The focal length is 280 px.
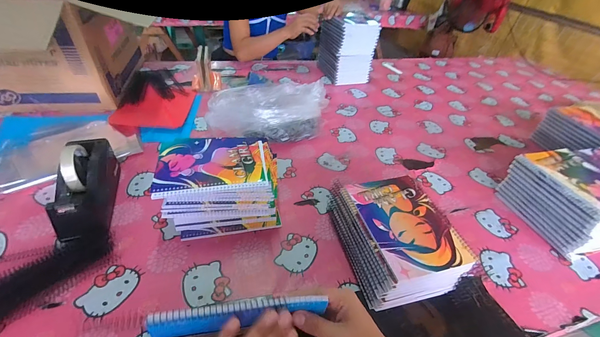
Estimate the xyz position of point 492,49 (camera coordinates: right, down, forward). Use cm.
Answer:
(142.5, -88.0, 204.2)

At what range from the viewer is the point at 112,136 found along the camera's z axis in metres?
0.760

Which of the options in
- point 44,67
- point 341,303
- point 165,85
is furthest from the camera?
point 165,85

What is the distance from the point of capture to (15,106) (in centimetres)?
80.3

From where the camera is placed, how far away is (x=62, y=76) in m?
0.759

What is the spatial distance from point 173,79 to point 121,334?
2.973 feet

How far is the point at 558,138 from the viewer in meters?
0.846

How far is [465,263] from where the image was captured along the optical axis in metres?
0.432

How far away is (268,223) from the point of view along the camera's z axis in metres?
0.577

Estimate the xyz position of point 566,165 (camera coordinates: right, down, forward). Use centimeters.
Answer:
(62.7, -0.8, 65.0)

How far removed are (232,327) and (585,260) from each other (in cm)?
74.8

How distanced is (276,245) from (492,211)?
1.745ft

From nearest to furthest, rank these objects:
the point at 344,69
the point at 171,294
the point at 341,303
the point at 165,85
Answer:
the point at 341,303 → the point at 171,294 → the point at 165,85 → the point at 344,69

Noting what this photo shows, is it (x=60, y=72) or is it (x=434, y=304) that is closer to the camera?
(x=434, y=304)

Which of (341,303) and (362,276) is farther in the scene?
(362,276)

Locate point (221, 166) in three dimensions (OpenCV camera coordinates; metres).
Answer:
(-0.150, -0.004, 0.530)

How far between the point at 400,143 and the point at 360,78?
1.461 feet

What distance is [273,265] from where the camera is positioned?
1.683 feet

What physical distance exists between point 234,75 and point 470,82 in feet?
3.589

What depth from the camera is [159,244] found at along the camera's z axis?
526mm

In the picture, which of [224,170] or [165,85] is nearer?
[224,170]

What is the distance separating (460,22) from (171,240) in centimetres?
236.7

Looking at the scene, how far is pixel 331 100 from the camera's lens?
1047 millimetres
